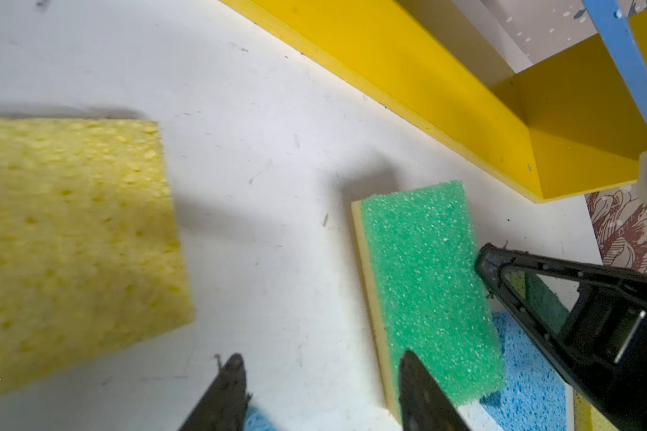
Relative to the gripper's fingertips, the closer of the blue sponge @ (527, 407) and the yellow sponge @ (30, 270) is the yellow sponge.
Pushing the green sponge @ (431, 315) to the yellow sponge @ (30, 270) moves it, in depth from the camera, closer
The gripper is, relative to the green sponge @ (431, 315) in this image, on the left.
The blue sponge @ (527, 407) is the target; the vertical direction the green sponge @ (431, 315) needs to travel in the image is down.
